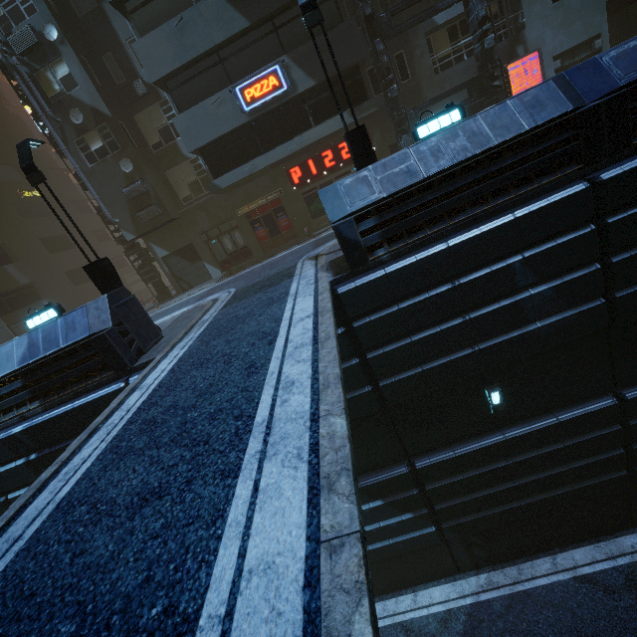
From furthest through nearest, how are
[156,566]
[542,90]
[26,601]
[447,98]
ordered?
[447,98] > [542,90] > [26,601] > [156,566]

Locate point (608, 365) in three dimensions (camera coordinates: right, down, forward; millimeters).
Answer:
(7757, 1264, 8516)

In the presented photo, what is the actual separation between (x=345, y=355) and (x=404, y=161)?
15.7ft

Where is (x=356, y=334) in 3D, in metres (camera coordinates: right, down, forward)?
(0.96, 0.41, 7.95)

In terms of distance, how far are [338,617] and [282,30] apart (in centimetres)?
1842

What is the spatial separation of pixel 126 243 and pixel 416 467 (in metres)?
19.9

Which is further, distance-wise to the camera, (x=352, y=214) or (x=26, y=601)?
(x=352, y=214)

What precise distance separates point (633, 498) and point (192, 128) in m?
22.1

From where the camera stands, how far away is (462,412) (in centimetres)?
905

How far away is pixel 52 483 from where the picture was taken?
4.64 metres

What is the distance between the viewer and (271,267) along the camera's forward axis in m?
14.2

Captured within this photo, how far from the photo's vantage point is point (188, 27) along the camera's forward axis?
13.3 m

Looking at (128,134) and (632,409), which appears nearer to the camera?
(632,409)

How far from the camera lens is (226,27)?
43.7 feet

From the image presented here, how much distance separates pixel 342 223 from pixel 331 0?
12.5 m

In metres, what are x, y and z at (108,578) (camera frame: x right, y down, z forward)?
(-1.71, 2.12, 2.59)

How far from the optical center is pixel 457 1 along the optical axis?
14.0 metres

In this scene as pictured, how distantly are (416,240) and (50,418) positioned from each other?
10915mm

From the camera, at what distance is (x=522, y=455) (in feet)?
31.0

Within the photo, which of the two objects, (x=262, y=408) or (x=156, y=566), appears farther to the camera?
(x=262, y=408)

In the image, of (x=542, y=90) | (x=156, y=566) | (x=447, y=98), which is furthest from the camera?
(x=447, y=98)

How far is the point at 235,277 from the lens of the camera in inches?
654

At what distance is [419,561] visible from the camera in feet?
37.5
